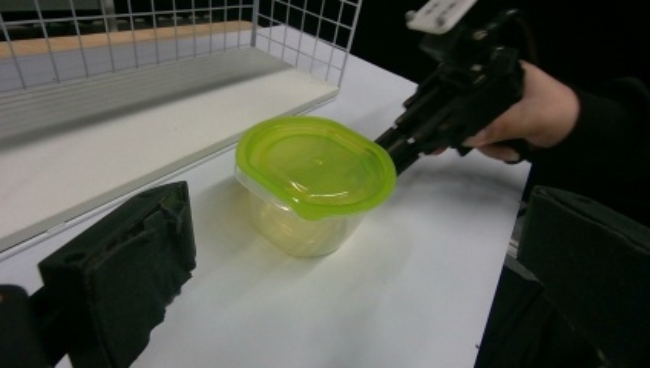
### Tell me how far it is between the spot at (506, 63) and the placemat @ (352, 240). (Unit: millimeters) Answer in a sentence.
I don't see any placemat in this image.

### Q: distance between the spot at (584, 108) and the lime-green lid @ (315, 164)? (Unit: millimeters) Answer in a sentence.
It comes to 228 mm.

